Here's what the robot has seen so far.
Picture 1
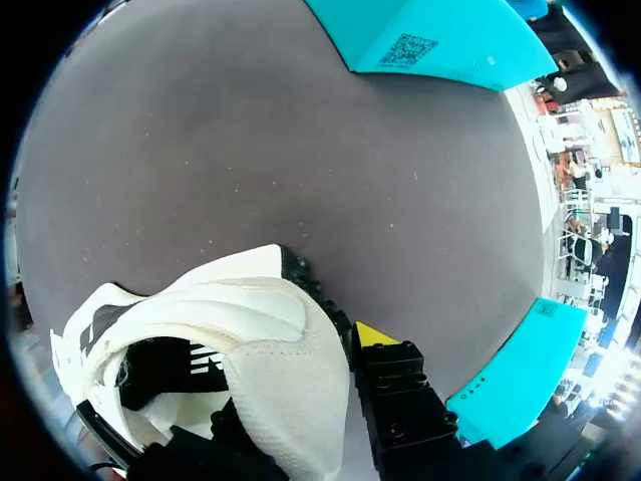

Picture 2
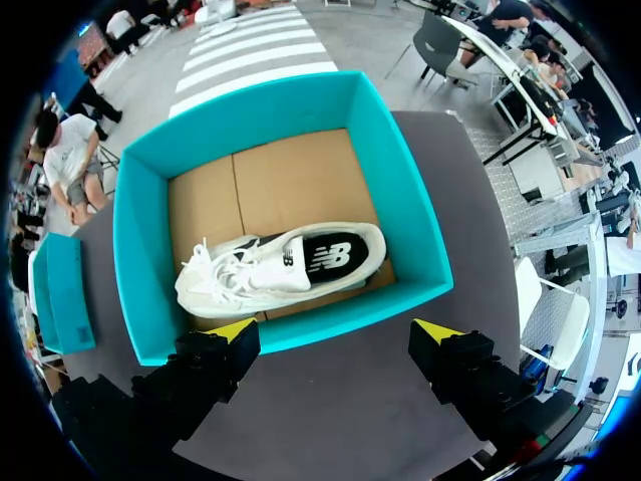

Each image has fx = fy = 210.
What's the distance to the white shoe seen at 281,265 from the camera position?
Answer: 0.206 metres
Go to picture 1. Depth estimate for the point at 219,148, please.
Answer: 0.128 metres
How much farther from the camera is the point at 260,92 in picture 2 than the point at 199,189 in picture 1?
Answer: 0.091 metres
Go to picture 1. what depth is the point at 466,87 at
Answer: 0.173 metres
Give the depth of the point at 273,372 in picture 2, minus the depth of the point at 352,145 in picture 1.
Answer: 0.139 metres
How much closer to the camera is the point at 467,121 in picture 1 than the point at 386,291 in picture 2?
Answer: 0.085 metres
